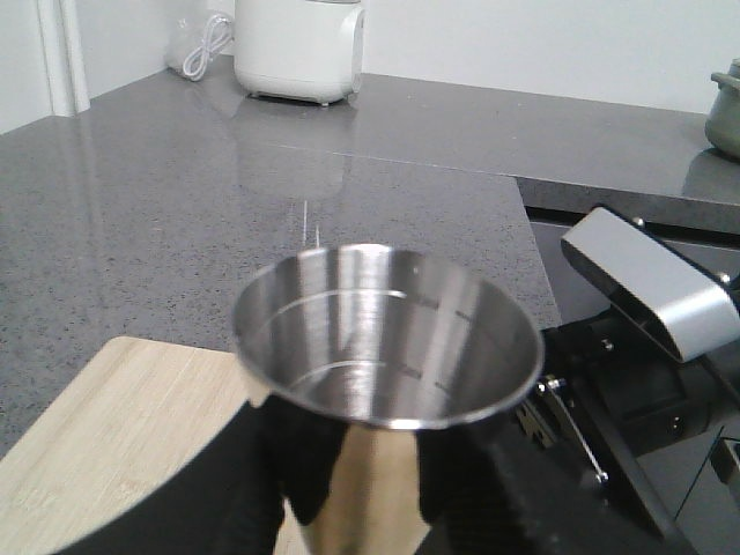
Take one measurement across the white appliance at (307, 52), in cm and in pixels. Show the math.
True size ≈ 20.6 cm
Endpoints: (235, 52), (361, 52)
Size in the image = 361 - 235 = 126 px
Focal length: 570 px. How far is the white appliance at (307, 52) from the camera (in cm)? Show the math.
Distance = focal length · true size / size in the image = 570 · 20.6 / 126 = 93.2 cm
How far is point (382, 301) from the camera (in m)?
0.107
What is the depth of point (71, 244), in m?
0.466
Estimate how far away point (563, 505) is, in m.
0.073
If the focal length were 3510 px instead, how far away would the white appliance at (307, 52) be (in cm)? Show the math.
Distance = focal length · true size / size in the image = 3510 · 20.6 / 126 = 573.9 cm
